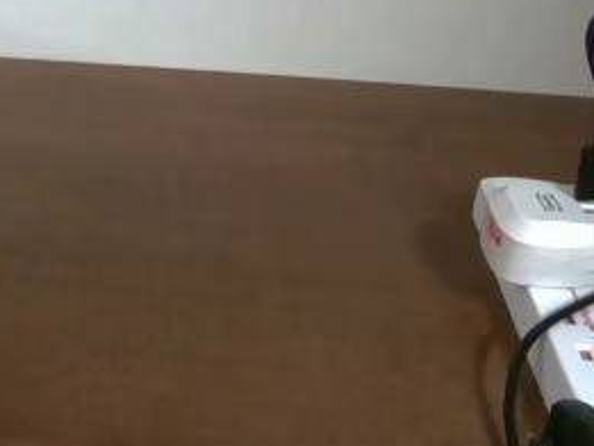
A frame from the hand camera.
Q: What depth would a depth sensor at the camera report for pixel (233, 360)?
1: 9.6in
2: 13.4in
A: 2
Q: distance from pixel (187, 180) to pixel (176, 124)?
1: 1.2in
2: 3.2in
3: 2.0in
4: 5.1in
A: 2
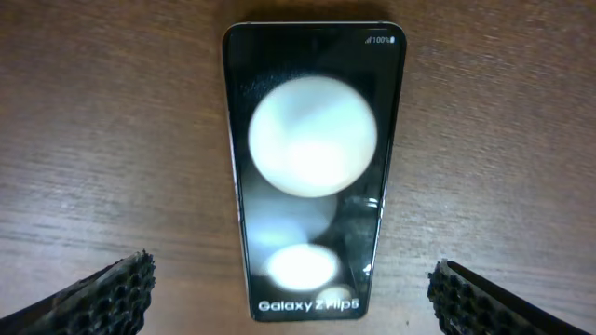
Q: What depth would a depth sensor at the camera report for pixel (197, 301)?
1: 14.5in
2: 3.6in
3: 28.9in
4: 7.2in
A: 4
Q: distance from pixel (197, 301) to pixel (47, 318)?
1: 5.4in
2: 2.8in
3: 1.4in
4: 0.8in
A: 1
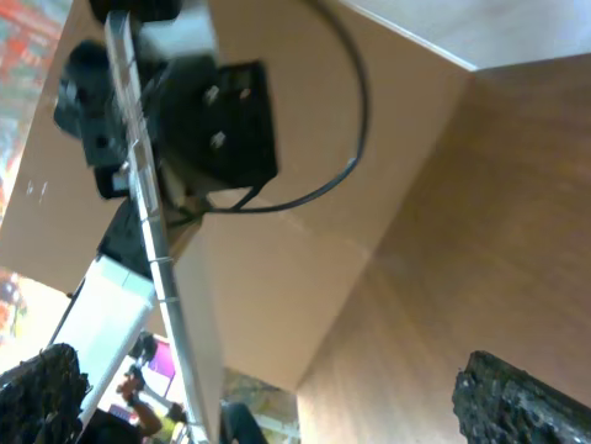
Q: What depth would a depth sensor at the camera report for pixel (372, 51)?
1: 19.0in
2: 29.3in
3: 12.3in
A: 2
Q: distance from pixel (346, 189) to pixel (491, 83)?
1: 3.5in
2: 8.1in
3: 12.5in
4: 5.3in
A: 3
